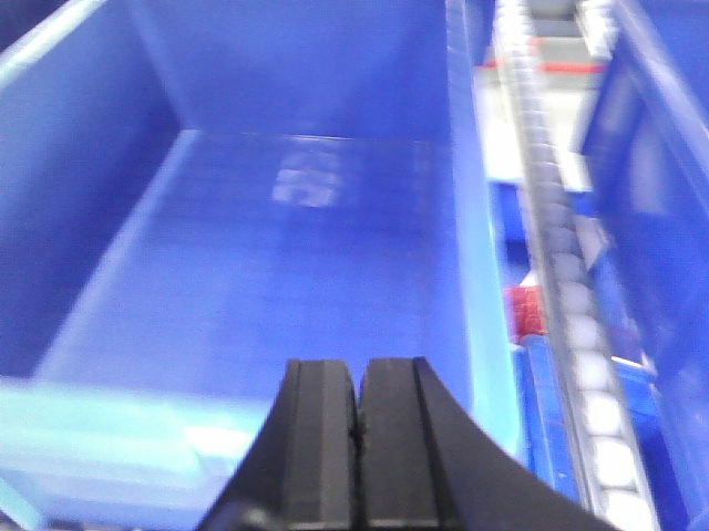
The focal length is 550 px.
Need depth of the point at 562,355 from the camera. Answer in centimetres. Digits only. 45.0
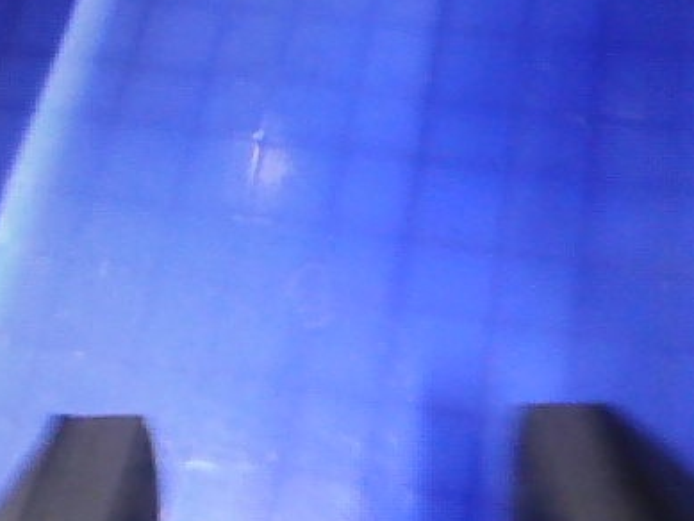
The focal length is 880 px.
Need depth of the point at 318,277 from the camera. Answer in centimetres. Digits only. 33.6
